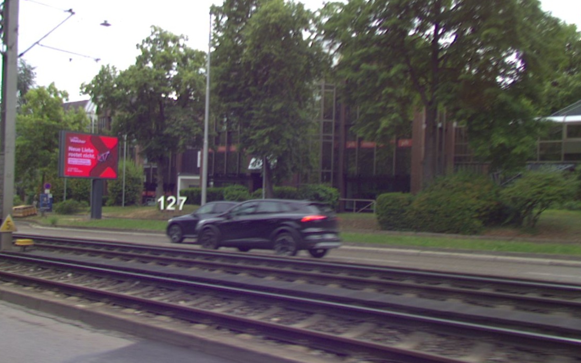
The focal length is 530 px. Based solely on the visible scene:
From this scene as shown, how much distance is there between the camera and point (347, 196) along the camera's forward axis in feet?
120

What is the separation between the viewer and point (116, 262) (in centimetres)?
1208

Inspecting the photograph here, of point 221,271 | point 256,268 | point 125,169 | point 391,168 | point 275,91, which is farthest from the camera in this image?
point 125,169

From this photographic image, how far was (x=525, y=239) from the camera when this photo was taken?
2094 cm

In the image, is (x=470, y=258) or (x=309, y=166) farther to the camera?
(x=309, y=166)

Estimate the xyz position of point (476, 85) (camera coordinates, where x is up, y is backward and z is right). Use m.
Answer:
(3.76, -22.67, 7.38)

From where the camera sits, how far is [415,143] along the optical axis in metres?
33.3

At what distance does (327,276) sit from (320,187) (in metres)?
21.4

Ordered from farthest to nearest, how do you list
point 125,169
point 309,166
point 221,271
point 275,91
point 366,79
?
point 125,169 → point 309,166 → point 275,91 → point 366,79 → point 221,271

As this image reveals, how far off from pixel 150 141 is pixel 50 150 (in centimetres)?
1080

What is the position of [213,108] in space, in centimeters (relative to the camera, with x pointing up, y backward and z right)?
(421, -3082, -460)

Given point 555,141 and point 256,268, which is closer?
point 256,268

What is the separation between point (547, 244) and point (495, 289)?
9297mm

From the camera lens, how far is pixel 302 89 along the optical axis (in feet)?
92.1

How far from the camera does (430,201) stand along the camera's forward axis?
23010 millimetres

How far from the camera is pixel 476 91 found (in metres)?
22.6

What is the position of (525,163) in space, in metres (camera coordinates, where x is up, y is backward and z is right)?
(0.71, -23.30, 9.51)

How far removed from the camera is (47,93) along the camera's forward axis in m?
38.2

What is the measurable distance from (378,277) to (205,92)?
998 inches

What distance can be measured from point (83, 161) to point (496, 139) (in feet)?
73.8

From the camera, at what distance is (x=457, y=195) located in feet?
74.6

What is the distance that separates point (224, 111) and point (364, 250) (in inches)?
704

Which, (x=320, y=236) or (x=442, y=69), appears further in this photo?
(x=442, y=69)
